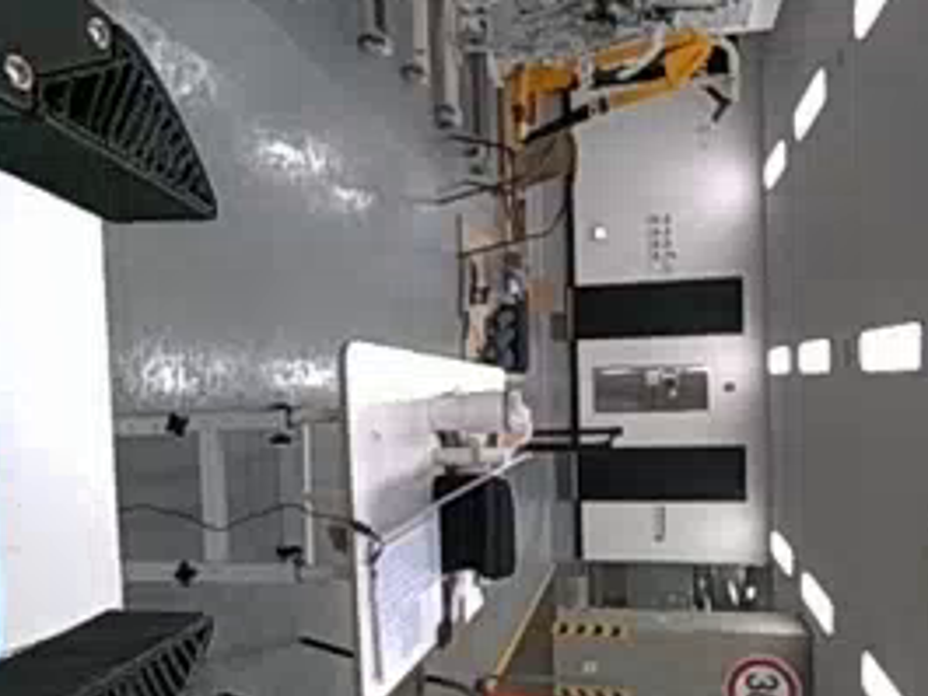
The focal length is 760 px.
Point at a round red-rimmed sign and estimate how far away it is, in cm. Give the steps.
Pixel: (765, 687)
Edge pixels: (726, 692), (800, 692)
Size in pixels = 800 - 726 = 74 px
True size ~ 45.2 cm
Distance from the camera = focal length * true size / size in pixels = 760 * 45.2 / 74 = 464.2 cm
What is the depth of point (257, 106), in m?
2.354
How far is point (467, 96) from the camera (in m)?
4.788
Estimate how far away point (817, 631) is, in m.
7.239
